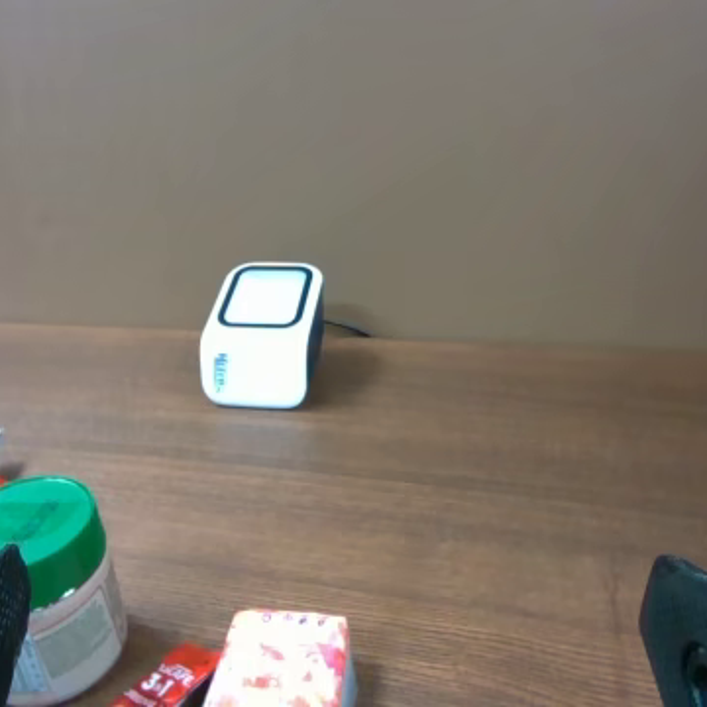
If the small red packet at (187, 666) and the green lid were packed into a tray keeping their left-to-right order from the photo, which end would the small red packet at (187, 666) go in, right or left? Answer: right
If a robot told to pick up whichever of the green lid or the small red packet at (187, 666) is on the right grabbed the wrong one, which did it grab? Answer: the green lid
